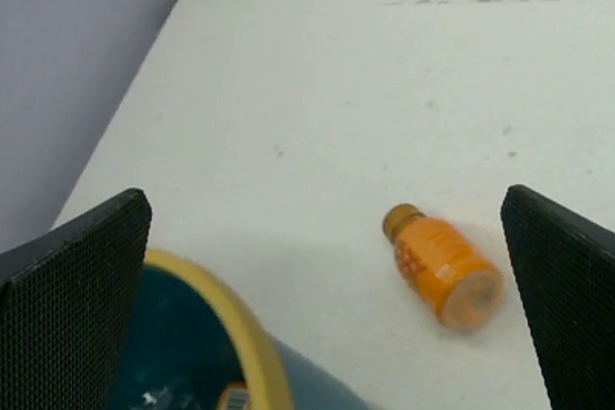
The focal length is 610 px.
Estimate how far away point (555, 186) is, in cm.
54.3
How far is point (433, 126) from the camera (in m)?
0.631
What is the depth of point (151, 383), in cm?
44.5
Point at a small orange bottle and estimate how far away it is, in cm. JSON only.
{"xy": [442, 264], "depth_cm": 47.2}
